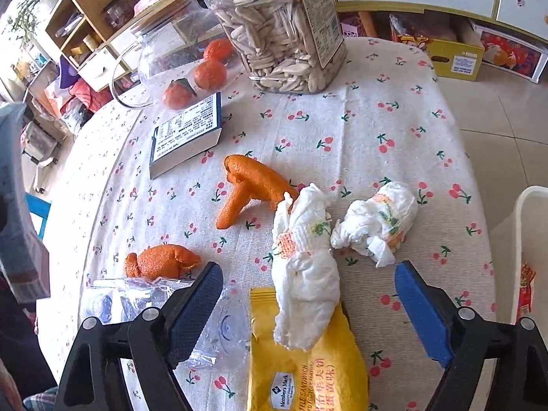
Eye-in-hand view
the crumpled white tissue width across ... 1.4 inches
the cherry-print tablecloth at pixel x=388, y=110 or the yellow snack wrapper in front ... the yellow snack wrapper
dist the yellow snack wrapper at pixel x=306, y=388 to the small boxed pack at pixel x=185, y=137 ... 8.8 inches
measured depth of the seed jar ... 6.0 inches
